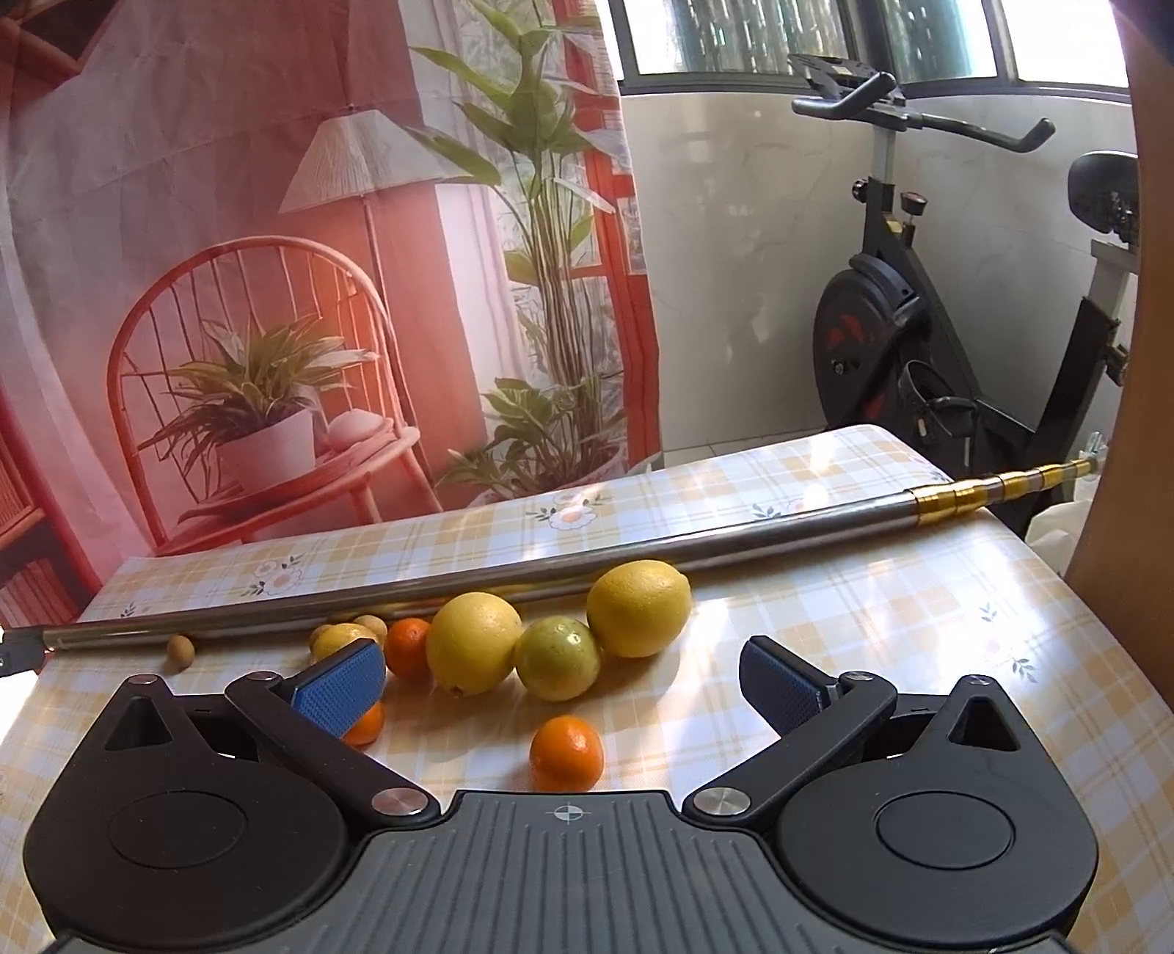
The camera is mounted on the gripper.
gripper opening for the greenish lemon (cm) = 5
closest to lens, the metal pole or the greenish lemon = greenish lemon
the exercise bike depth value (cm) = 76
